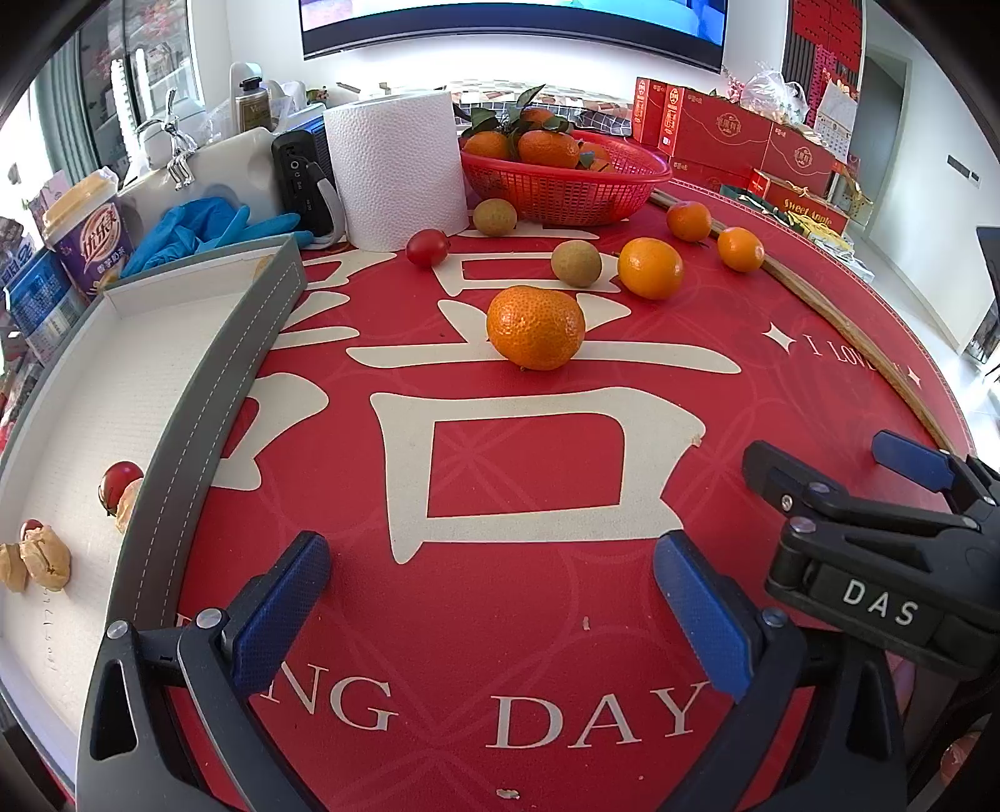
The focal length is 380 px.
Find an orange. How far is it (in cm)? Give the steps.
Position in the image: (536, 328)
Edge pixels: (487, 320), (583, 337)
Size in the image = √((583 − 487)² + (337 − 320)²) = 97 px
Real size ≈ 3.7 cm
Distance from the camera = focal length × real size / size in the image = 380 × 3.7 / 97 = 14.5 cm
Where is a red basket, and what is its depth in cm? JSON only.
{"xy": [547, 195], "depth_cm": 20.9}
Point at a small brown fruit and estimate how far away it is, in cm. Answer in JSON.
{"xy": [574, 260], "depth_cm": 17.9}
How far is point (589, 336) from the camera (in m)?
0.17
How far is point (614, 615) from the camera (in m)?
0.10
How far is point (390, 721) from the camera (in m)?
0.08
